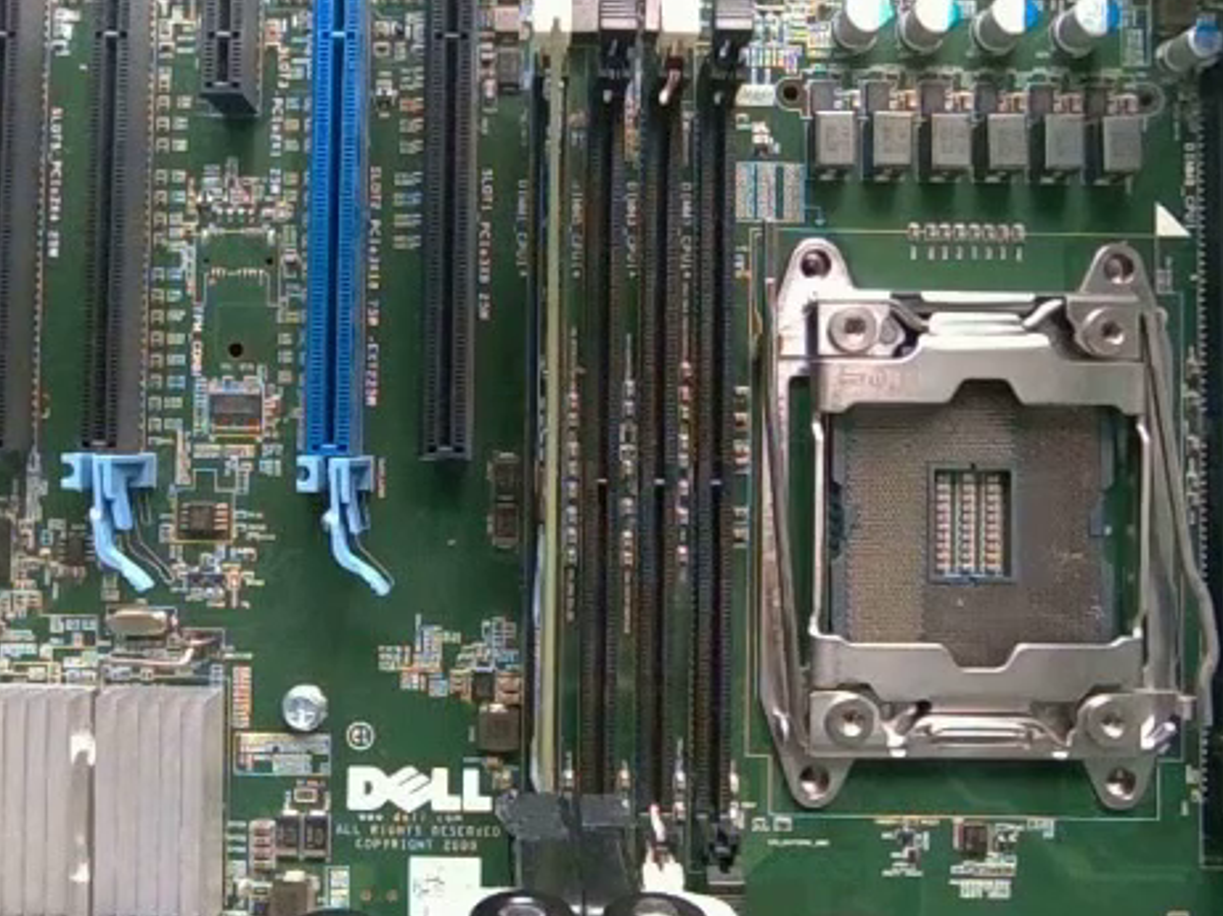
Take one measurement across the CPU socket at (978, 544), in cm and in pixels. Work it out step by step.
True size ~ 8.4 cm
Edge pixels: (977, 757), (981, 294)
Size in the image = sqrt((981 - 977)**2 + (757 - 294)**2) = 463 px
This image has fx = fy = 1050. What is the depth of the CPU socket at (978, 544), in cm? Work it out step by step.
Depth = focal length * true size / size in the image = 1050 * 8.4 / 463 = 19.0 cm
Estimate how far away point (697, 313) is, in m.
0.193
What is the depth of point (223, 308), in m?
0.195
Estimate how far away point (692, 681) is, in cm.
19.0
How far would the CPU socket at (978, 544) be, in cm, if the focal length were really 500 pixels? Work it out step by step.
Depth = focal length * true size / size in the image = 500 * 8.4 / 463 = 9.1 cm
